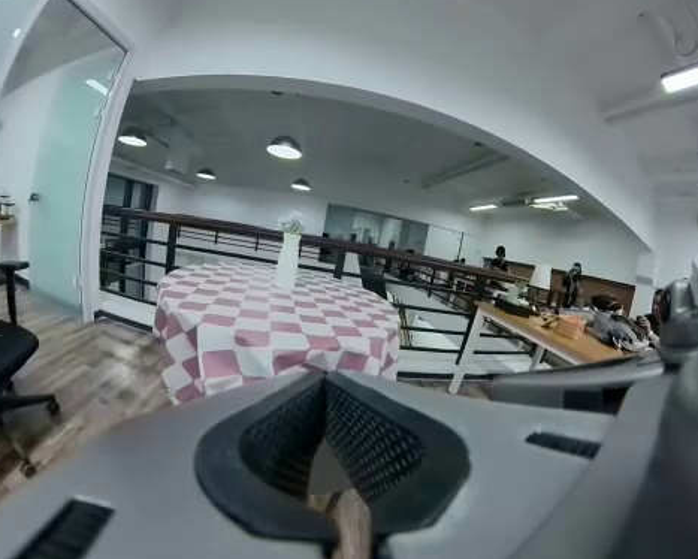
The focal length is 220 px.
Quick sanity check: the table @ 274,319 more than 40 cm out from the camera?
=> Yes.
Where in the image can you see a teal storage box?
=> Not in view.
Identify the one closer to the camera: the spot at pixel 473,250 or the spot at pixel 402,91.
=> The spot at pixel 402,91.
